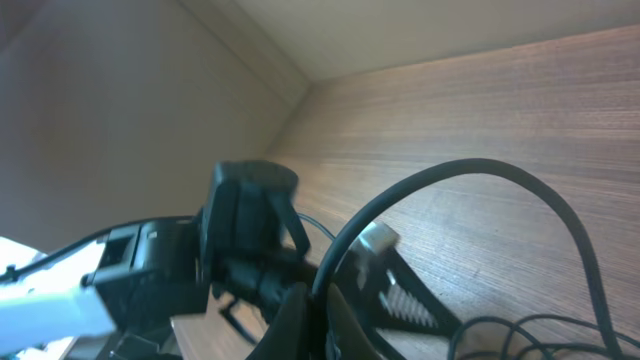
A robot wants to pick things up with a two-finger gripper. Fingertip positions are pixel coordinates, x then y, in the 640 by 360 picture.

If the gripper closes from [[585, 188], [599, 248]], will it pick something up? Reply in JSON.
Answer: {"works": false, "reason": "misses"}

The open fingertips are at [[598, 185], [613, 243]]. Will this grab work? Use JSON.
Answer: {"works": false, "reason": "misses"}

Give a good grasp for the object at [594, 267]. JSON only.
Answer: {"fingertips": [[570, 182], [578, 260]]}

